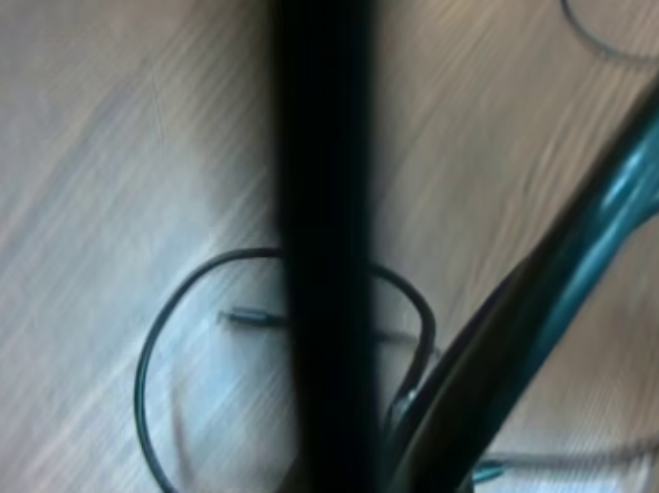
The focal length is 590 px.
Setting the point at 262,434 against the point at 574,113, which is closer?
the point at 262,434

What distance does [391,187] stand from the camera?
0.43 meters

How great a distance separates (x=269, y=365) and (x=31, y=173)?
7.98 inches

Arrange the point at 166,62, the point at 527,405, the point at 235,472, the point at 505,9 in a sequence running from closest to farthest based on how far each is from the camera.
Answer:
the point at 235,472 < the point at 527,405 < the point at 166,62 < the point at 505,9

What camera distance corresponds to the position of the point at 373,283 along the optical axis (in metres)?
0.41

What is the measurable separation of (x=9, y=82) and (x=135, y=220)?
0.13 meters

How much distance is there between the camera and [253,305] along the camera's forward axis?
40.0 cm

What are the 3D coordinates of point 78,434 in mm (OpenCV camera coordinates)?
(-149, 112, 369)

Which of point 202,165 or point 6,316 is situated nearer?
point 6,316

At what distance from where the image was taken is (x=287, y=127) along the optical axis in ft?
1.43

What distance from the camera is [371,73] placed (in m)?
0.46

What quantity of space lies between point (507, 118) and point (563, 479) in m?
0.27

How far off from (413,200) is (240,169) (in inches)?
4.95

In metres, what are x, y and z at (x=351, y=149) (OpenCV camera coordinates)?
(0.017, -0.072, 0.437)

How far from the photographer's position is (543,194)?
0.44m

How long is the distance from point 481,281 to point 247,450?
19.5 centimetres

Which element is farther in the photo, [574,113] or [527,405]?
[574,113]

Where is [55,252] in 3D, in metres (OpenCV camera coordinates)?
(-0.175, 0.004, 0.396)

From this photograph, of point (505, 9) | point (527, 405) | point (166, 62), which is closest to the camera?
point (527, 405)

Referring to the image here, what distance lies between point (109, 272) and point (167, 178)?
0.242ft

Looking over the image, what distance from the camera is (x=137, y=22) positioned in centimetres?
44.4

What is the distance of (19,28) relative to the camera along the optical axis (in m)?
0.43

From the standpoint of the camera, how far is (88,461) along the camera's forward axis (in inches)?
14.41
